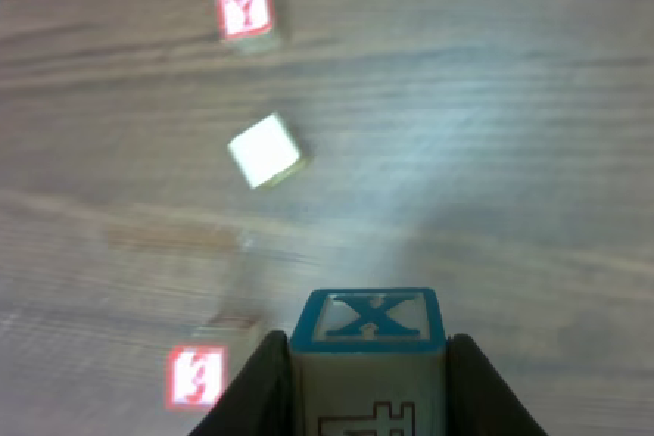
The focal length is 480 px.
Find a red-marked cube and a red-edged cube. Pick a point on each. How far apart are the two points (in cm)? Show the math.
Red-marked cube: pixel (195, 361), depth ≈ 24.7 cm
Red-edged cube: pixel (245, 2), depth ≈ 28.1 cm
Difference across the image ≈ 20.0 cm
Depth difference = 28.1 - 24.7 = 3.4 cm
Straight-line distance = √(difference across the image² + depth difference²) = √(20.0² + 3.4²) = 20.3 cm
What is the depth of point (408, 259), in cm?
30.0
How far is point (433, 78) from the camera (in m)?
0.303
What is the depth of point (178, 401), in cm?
24.5
